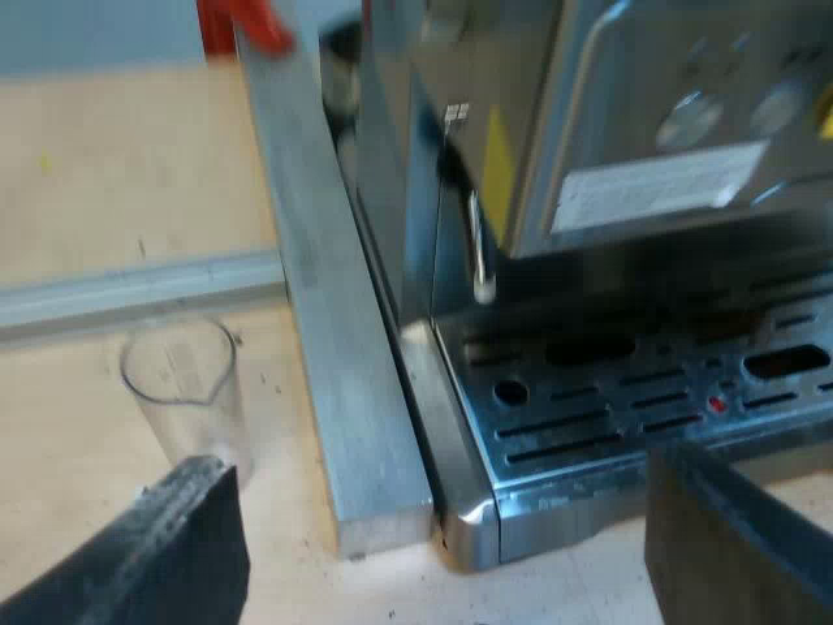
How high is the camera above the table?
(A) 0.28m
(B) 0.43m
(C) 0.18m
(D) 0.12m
(B)

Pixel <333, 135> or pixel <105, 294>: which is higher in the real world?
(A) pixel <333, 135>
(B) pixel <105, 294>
(A)

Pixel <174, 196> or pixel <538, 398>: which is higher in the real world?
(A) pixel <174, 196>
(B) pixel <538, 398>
(B)

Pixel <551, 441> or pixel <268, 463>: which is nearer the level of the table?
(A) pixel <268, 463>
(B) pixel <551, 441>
(A)

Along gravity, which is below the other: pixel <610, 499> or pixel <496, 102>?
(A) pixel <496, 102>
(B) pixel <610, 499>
(B)

